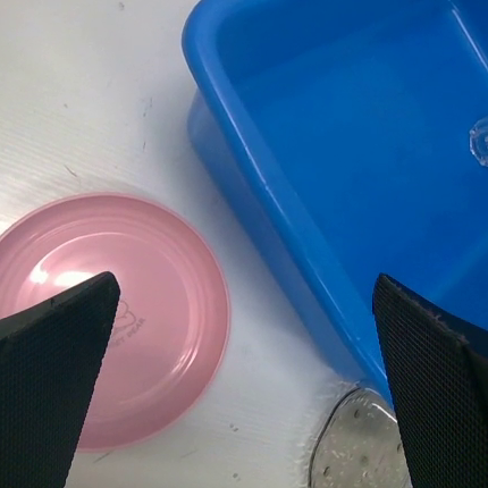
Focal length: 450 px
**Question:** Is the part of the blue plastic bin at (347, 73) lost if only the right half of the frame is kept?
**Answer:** no

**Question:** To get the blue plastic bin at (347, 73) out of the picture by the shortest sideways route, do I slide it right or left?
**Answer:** right

